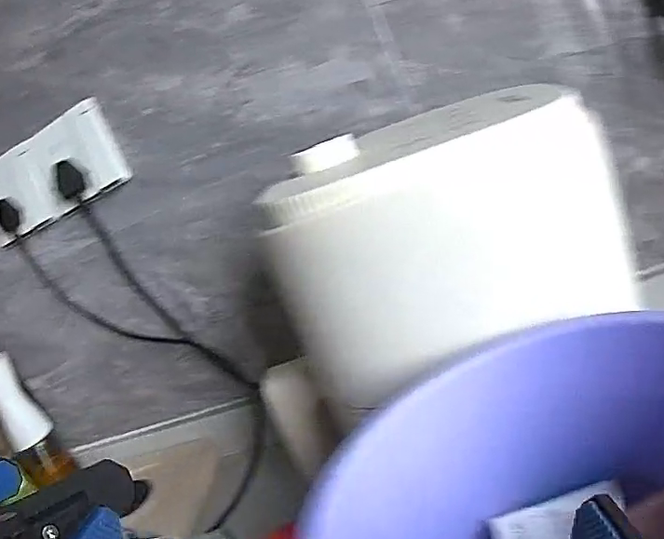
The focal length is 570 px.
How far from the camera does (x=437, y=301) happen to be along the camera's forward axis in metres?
0.267

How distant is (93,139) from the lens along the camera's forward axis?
0.490m

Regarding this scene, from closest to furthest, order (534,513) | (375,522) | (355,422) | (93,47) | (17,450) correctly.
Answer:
1. (375,522)
2. (534,513)
3. (355,422)
4. (93,47)
5. (17,450)

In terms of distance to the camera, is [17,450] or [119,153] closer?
[119,153]

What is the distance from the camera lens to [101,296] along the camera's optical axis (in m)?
0.555

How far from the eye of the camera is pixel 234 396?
1.891ft

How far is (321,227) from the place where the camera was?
0.882 feet

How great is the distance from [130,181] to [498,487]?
1.363ft

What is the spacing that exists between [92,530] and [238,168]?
42.7 centimetres

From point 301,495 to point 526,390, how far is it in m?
0.288

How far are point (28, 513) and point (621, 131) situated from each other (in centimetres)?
49.5

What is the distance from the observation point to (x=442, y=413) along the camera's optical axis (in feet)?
0.803

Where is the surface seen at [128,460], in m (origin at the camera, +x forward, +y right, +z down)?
(0.600, -0.234, 0.213)

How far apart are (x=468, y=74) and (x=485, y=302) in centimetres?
26.0

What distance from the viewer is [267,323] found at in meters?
0.545

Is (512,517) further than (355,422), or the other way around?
(355,422)

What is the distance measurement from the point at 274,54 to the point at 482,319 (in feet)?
1.011

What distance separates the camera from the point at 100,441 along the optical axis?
62.0 cm

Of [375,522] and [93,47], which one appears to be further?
[93,47]

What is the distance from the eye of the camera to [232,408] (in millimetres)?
574

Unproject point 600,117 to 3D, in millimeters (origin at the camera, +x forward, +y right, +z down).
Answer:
(443, 228, -136)

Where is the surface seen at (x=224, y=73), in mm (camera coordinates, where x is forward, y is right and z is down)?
(470, -92, -171)

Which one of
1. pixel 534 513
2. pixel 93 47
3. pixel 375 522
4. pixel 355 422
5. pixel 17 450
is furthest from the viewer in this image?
pixel 17 450
